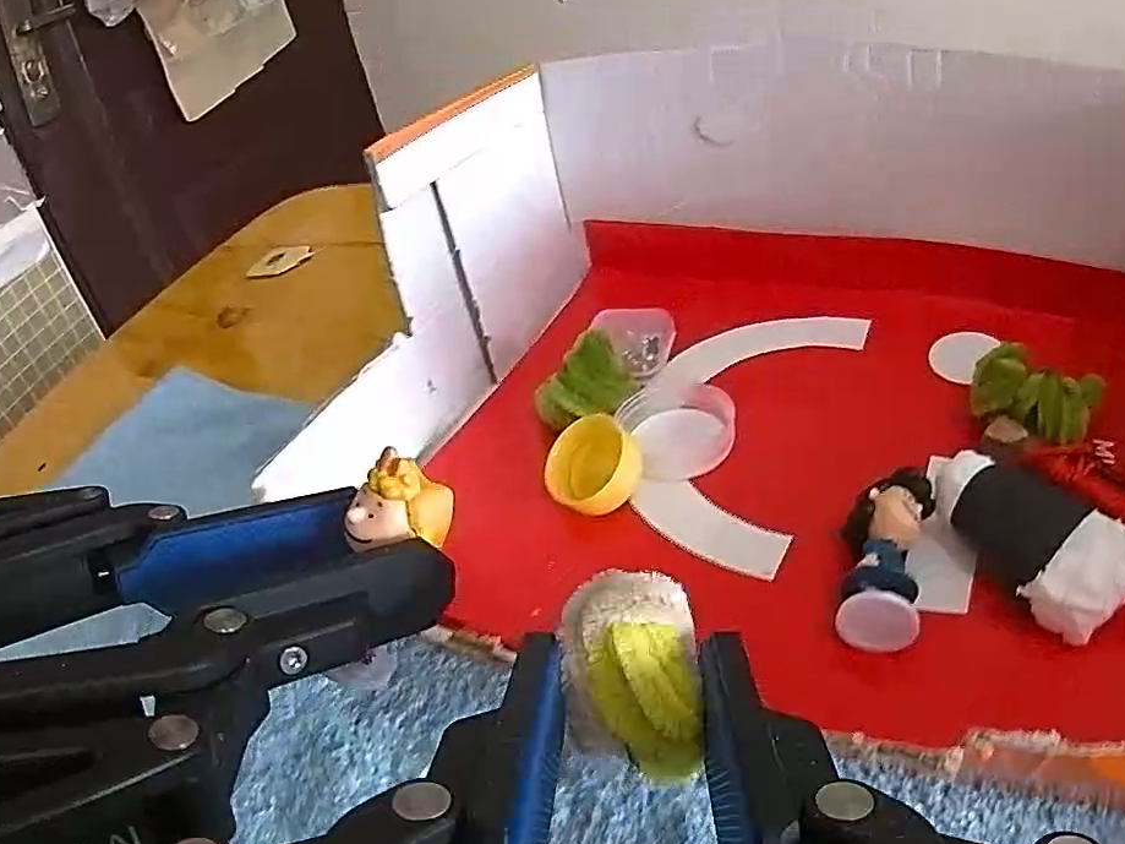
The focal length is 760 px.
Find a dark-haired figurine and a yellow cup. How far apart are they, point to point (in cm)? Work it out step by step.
Dark-haired figurine: at (879, 591), depth ≈ 17.5 cm
Yellow cup: at (594, 463), depth ≈ 23.4 cm
Difference in the image plane ≈ 7.8 cm
Depth difference = 23.4 − 17.5 = 5.9 cm
Straight-line distance = √(difference in the image plane² + depth difference²) = √(7.8² + 5.9²) = 9.8 cm
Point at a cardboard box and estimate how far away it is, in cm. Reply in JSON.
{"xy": [798, 137], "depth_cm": 27.7}
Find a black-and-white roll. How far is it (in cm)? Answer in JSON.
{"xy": [1036, 535], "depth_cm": 17.5}
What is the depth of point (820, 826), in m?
0.07
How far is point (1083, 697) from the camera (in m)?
0.15
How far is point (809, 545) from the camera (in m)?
0.22
